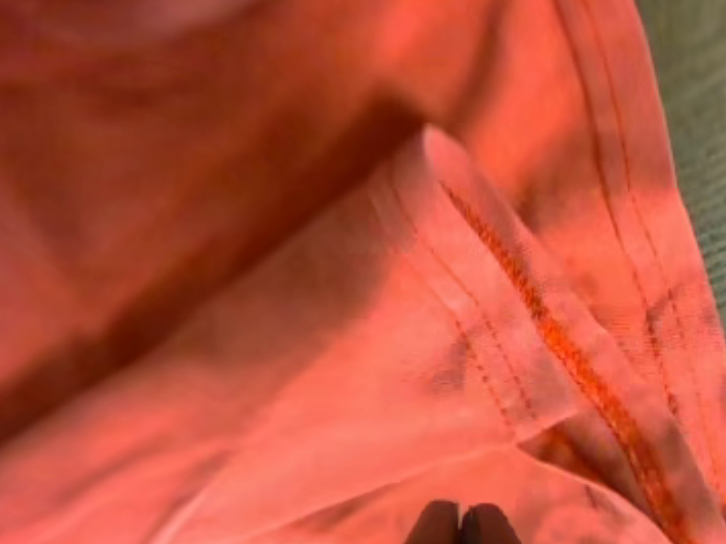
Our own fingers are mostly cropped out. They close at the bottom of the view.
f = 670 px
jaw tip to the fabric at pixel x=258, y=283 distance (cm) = 9.0
